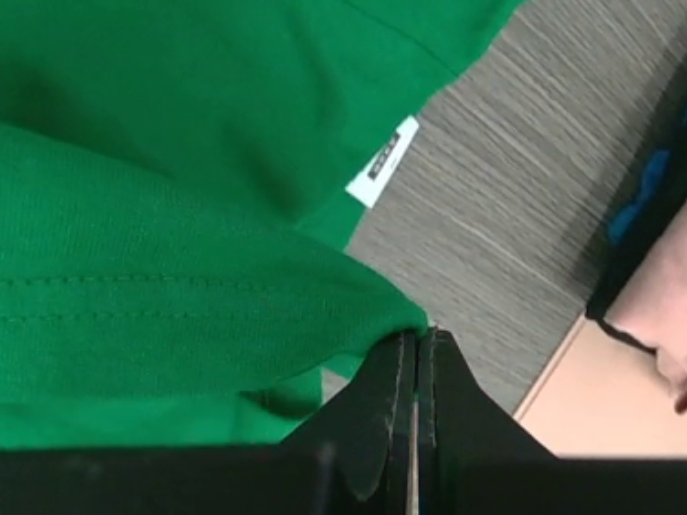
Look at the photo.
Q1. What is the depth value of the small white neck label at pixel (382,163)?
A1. 8.5 inches

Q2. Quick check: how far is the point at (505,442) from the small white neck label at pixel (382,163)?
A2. 5.5 inches

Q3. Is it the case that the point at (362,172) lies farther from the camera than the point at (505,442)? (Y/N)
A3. Y

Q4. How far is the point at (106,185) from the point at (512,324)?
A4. 6.5 inches

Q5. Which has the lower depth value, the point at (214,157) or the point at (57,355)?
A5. the point at (57,355)

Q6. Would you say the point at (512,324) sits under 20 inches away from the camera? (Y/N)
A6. Y

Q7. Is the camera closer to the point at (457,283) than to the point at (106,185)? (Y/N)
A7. N

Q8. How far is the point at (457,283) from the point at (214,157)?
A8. 3.9 inches

